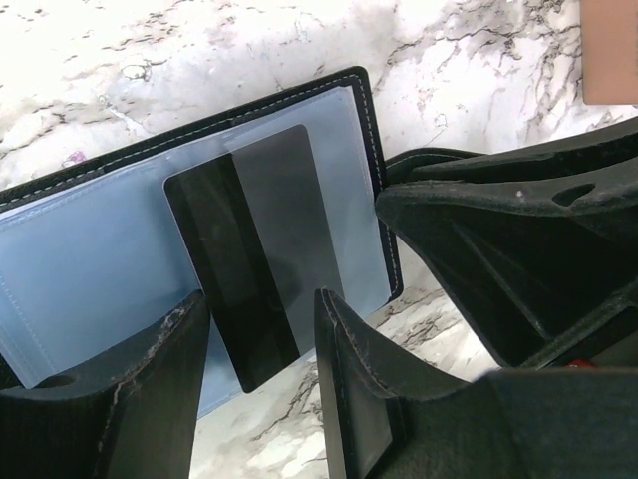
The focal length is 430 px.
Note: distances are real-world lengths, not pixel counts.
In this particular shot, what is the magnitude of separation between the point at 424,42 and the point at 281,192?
8.9 centimetres

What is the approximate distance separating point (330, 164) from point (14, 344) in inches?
4.69

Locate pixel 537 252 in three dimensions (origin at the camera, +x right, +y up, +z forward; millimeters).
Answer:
(65, -4, 133)

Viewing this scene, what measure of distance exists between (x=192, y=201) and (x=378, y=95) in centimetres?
8.7

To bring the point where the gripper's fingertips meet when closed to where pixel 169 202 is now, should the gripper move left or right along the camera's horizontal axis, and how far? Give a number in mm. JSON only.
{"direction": "left", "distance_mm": 28}

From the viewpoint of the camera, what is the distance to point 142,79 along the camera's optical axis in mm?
126

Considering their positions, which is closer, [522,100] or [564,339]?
[564,339]

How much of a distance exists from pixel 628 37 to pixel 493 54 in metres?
0.071

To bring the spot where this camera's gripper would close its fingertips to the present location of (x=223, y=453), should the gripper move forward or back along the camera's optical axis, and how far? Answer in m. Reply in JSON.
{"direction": "forward", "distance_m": 0.030}

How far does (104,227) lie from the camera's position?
0.126 meters

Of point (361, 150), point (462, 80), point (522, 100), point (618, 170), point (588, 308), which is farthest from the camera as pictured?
point (522, 100)

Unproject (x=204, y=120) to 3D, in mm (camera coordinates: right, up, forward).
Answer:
(-37, 39, 139)

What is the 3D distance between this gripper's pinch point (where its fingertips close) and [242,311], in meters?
0.011

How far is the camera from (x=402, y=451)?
5.7cm

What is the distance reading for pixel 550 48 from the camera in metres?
0.223

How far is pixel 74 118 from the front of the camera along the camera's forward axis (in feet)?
0.391

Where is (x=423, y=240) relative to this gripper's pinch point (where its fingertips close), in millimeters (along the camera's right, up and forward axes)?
(58, 20, 17)

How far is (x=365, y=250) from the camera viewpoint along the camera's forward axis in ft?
0.600

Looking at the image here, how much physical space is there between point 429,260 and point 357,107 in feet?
0.210

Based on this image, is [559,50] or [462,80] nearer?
[462,80]

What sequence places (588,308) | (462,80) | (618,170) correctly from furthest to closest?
1. (462,80)
2. (588,308)
3. (618,170)

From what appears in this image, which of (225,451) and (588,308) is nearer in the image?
(588,308)

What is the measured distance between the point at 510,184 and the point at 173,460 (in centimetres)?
11.8

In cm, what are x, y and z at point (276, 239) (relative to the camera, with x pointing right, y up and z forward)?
(-1.5, 0.0, 15.5)

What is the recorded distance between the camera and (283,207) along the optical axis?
154 mm

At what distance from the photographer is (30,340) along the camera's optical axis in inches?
4.75

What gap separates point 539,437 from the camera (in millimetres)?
33
